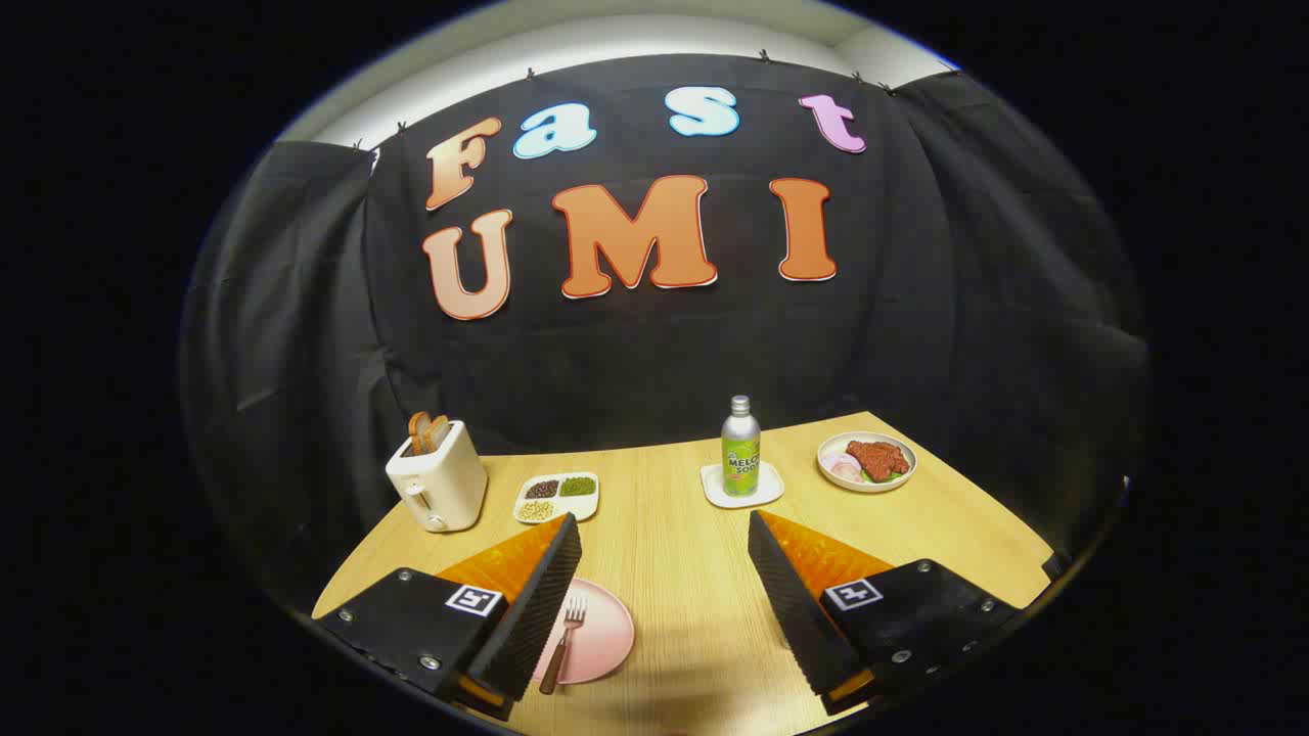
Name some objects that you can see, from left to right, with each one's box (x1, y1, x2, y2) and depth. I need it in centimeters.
- white toaster: [386, 420, 488, 533]; 43.3 cm
- bread slice: [408, 411, 432, 455]; 49.7 cm
- bread slice: [420, 415, 449, 453]; 47.7 cm
- orange letter: [422, 210, 512, 321]; 73.9 cm
- white divided plate: [513, 472, 600, 524]; 52.2 cm
- fork with brown handle: [540, 596, 587, 695]; 31.3 cm
- orange letter: [552, 175, 717, 298]; 67.5 cm
- white divided plate: [699, 461, 784, 508]; 53.9 cm
- green bottle: [722, 396, 761, 497]; 48.9 cm
- orange letter: [769, 178, 837, 281]; 71.2 cm
- cooked meat: [846, 441, 909, 482]; 50.4 cm

